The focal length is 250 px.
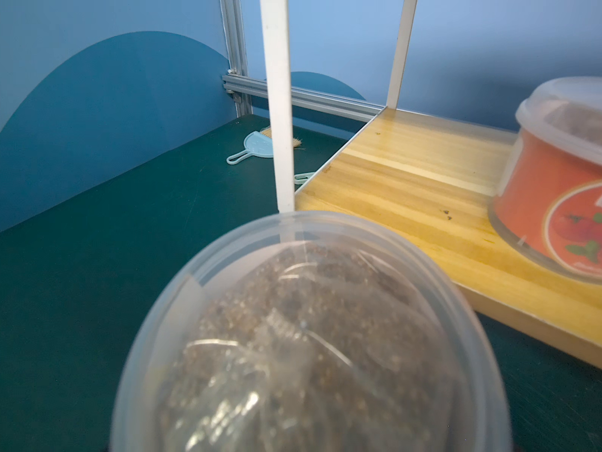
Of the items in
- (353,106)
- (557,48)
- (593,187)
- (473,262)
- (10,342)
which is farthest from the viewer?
(353,106)

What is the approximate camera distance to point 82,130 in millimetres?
426

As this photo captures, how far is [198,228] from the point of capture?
38.8 centimetres

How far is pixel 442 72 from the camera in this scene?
431mm

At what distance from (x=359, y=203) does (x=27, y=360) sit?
34.0cm

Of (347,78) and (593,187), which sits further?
(347,78)

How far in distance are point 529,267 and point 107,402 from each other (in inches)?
12.86

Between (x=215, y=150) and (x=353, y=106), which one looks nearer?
(x=353, y=106)

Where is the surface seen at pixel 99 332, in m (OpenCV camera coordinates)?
(-0.210, 0.103, 0.269)

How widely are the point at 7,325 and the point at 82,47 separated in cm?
38.2

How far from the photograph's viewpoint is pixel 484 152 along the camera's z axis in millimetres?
218

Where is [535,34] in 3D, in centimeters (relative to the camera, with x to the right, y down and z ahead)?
(33.6, -25.5, 34.8)

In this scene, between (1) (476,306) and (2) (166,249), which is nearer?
(1) (476,306)

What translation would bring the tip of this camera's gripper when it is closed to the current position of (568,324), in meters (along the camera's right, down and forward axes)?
(0.118, -0.005, 0.017)

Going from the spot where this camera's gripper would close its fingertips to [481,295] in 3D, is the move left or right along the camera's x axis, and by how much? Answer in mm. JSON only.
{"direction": "right", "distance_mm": 88}

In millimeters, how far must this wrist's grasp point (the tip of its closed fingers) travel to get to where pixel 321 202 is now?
92

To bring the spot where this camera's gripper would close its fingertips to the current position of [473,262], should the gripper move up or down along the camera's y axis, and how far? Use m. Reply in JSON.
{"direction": "up", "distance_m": 0.028}

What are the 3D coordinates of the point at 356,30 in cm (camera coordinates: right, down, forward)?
(10.8, -35.0, 47.1)

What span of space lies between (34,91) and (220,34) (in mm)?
375

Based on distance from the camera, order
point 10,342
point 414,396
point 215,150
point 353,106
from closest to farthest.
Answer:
1. point 414,396
2. point 10,342
3. point 353,106
4. point 215,150

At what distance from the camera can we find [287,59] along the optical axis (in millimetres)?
106

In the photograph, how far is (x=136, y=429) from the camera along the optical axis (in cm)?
6.1

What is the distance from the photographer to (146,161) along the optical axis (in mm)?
531

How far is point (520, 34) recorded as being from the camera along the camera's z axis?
0.35m

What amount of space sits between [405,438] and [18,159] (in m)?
0.56

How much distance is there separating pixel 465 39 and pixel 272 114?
1.474 ft

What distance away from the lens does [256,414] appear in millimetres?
59
